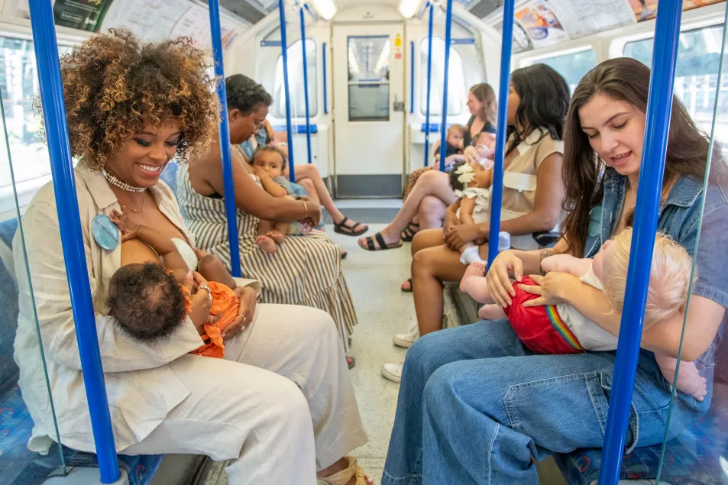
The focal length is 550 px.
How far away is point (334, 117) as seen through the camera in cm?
788

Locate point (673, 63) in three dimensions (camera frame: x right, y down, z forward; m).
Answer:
(0.58, -0.33, 1.02)

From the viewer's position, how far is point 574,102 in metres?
1.69

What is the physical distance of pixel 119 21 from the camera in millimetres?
3666

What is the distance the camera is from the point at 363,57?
7.73 m

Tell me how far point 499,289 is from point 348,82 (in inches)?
257

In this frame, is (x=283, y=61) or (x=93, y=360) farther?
(x=283, y=61)

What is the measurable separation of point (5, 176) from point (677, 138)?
1613 mm

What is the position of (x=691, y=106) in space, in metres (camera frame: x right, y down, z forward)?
(0.93, -0.39, 1.56)

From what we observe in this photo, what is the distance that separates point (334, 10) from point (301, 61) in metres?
0.94

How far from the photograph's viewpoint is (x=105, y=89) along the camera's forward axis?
152cm

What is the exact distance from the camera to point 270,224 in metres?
2.89

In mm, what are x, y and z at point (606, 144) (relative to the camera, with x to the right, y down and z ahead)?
(686, -277, 1556)

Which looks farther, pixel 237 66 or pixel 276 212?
pixel 237 66

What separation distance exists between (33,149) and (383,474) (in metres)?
1.46

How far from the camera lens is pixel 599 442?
4.57ft

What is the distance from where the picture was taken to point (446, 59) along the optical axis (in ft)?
15.5

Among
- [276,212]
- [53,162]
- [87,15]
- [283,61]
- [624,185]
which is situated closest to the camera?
[53,162]

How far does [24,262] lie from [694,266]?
58.4 inches

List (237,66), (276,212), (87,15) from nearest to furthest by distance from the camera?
1. (276,212)
2. (87,15)
3. (237,66)

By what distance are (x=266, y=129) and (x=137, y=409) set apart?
12.0 feet

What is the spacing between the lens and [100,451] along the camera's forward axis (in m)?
1.34

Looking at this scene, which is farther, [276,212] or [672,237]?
[276,212]
